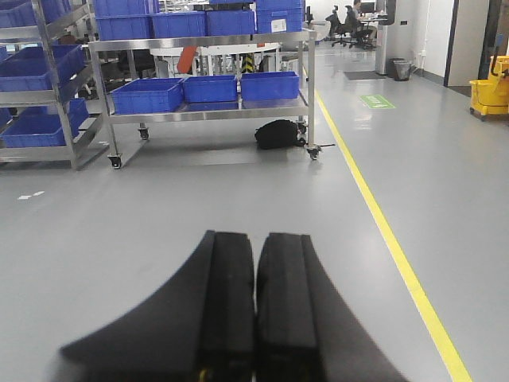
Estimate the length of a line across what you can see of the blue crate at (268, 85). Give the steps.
Physical size ≈ 43.0 cm
Endpoints: (241, 87), (298, 84)
Size in the image = √((298 − 241)² + (87 − 84)²) = 57 px
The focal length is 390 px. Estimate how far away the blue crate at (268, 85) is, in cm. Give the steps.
Distance = focal length × physical size ÷ size in the image = 390 × 43.0 ÷ 57 = 294.2 cm
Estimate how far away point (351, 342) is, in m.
0.074
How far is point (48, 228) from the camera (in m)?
2.085
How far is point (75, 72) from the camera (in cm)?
304.6
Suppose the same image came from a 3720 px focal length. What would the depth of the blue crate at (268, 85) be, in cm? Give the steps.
Distance = focal length × physical size ÷ size in the image = 3720 × 43.0 ÷ 57 = 2806.3 cm
